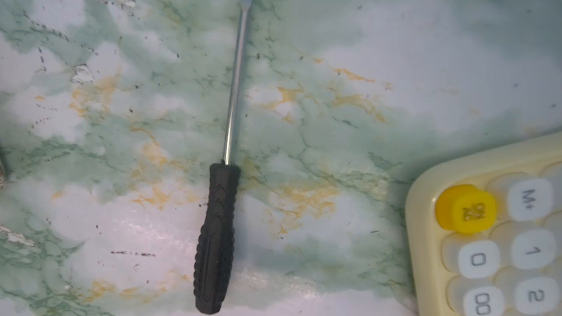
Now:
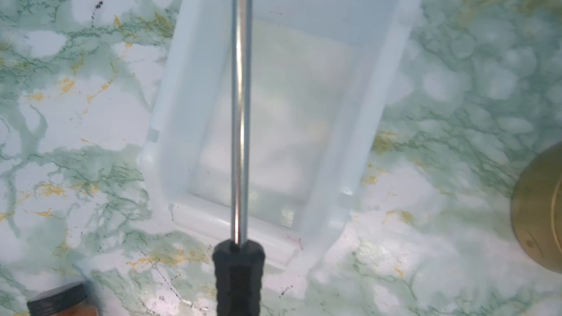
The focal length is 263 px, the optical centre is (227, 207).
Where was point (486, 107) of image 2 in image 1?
out of view
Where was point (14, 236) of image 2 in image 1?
out of view
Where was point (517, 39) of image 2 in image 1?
out of view
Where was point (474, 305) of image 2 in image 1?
out of view
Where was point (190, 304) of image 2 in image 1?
out of view
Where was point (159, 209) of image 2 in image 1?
out of view
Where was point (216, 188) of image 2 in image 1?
out of view
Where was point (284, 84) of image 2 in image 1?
out of view
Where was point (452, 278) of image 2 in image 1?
out of view
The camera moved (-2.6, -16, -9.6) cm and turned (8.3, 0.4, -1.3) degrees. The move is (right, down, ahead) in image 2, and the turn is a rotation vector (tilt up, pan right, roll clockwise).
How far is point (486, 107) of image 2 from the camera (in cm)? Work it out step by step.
In image 1: out of view, so can't triangulate
Estimated depth ≈ 19.7 cm
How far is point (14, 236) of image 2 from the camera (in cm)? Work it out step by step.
In image 1: out of view, so can't triangulate
Estimated depth ≈ 25.8 cm
